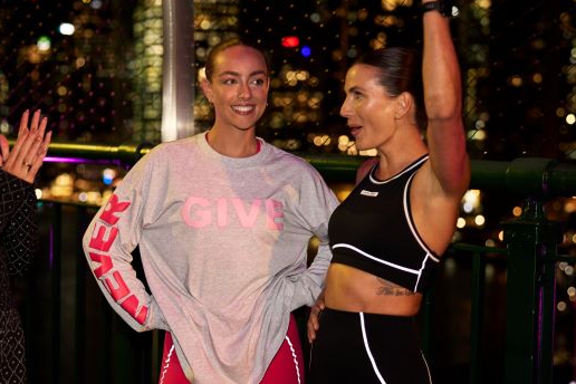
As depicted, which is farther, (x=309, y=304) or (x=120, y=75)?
(x=120, y=75)

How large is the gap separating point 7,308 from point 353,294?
3.68 feet

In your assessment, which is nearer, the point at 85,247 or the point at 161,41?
the point at 85,247

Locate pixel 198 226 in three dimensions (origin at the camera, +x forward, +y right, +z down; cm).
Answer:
(339, -30, 11)

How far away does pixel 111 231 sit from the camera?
11.4ft

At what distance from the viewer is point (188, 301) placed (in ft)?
11.2

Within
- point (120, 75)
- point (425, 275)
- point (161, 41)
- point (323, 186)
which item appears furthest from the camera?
point (120, 75)

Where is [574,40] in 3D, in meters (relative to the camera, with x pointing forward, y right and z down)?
(4.75, 1.30, -0.69)

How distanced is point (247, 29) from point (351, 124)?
5.99ft

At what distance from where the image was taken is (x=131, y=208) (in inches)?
137

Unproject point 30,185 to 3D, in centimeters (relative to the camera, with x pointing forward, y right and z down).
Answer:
(333, -85, -2)

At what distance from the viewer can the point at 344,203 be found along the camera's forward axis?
124 inches

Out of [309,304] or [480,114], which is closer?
[309,304]

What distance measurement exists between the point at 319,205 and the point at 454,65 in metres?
0.96

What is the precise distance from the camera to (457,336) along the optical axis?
54371 mm

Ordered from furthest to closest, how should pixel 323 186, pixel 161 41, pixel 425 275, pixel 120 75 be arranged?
pixel 120 75, pixel 161 41, pixel 323 186, pixel 425 275

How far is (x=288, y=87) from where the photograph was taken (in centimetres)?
492

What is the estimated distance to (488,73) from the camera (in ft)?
16.8

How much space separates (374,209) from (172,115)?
151cm

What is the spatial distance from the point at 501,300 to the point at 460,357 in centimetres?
2123

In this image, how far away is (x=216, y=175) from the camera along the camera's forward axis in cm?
344

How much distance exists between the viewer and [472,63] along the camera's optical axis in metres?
4.29

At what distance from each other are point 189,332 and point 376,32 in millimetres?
1884
